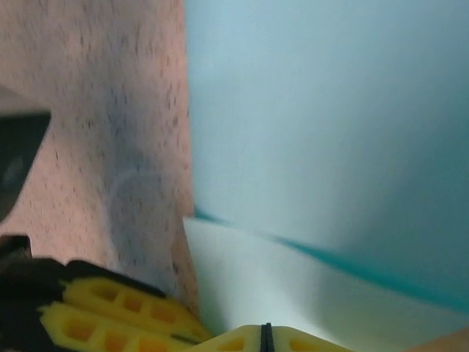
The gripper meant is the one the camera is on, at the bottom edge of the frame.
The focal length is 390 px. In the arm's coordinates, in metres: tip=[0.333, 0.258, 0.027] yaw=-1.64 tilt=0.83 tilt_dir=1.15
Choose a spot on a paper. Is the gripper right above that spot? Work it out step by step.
Paper: at (256, 280)
Spot straight below the gripper: (316, 317)
Gap right in the image: about -0.023 m
Gap up in the image: about 0.004 m
Image right, in the arm's axes = (cos(yaw), sin(yaw)) = (cos(-1.64), sin(-1.64)) = (-0.069, -0.998)
Image up, in the arm's axes = (-sin(yaw), cos(yaw)) = (0.998, -0.069)
Move = gap right * image right + gap up * image up = -0.023 * (-0.069, -0.998) + 0.004 * (0.998, -0.069) = (0.006, 0.023) m
New position = tip + move = (0.333, 0.258) + (0.006, 0.023) = (0.339, 0.281) m
Distance to move = sqrt(0.006^2 + 0.023^2) = 0.024 m
Lined up (within 0.02 m)? 0.024 >= 0.02, so no
